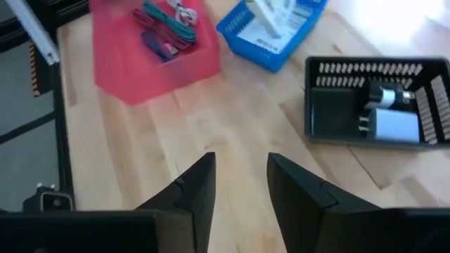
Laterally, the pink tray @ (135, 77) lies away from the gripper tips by 5 inches left.
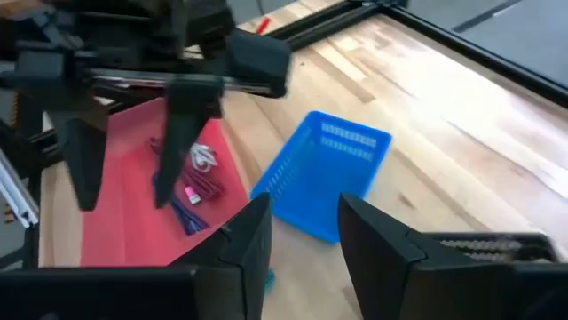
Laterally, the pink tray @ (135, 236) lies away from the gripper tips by 8 inches left.
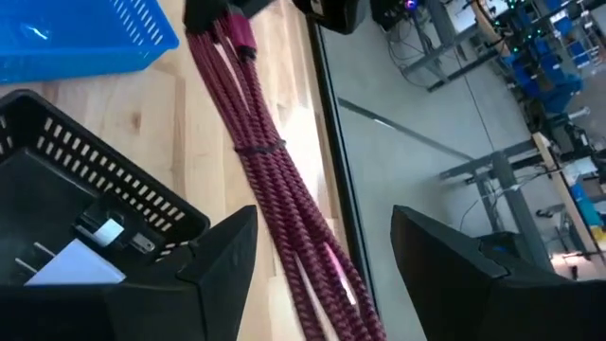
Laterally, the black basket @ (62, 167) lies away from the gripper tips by 8 inches left.
